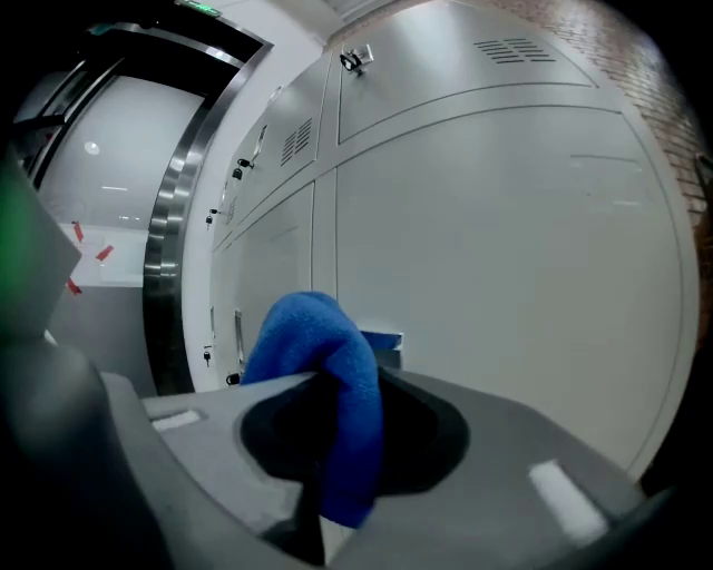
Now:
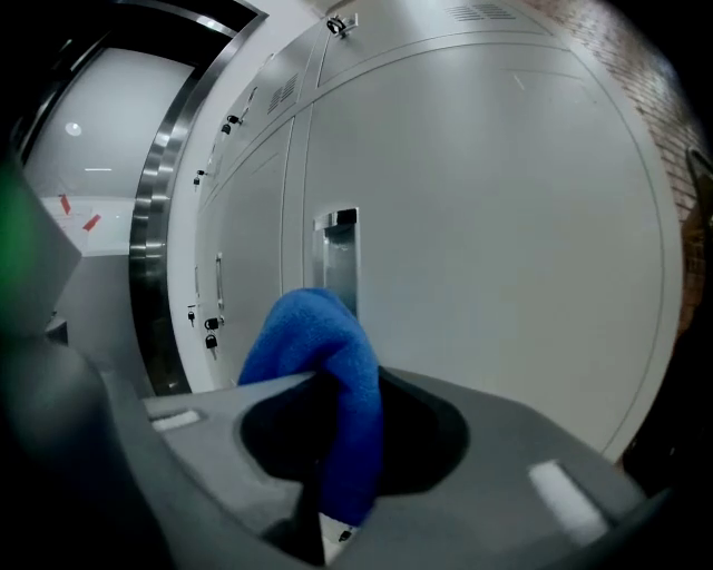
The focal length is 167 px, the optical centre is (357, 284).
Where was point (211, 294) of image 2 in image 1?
[228, 339]
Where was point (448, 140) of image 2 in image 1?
[505, 272]
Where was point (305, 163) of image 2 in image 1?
[334, 253]
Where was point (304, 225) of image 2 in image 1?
hidden
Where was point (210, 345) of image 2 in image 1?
hidden
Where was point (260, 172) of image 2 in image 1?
[279, 240]
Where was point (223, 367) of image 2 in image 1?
hidden
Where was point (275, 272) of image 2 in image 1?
hidden
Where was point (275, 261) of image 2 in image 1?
hidden
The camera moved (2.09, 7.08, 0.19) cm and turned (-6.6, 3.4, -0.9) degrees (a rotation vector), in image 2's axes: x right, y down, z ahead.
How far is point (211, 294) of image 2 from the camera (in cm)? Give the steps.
In image 1: (228, 339)
Lens distortion: too large to triangulate
Depth by eye ~ 31.6 cm
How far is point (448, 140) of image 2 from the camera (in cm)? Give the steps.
In image 1: (505, 272)
Lens distortion: too large to triangulate
Depth by eye ~ 7.4 cm
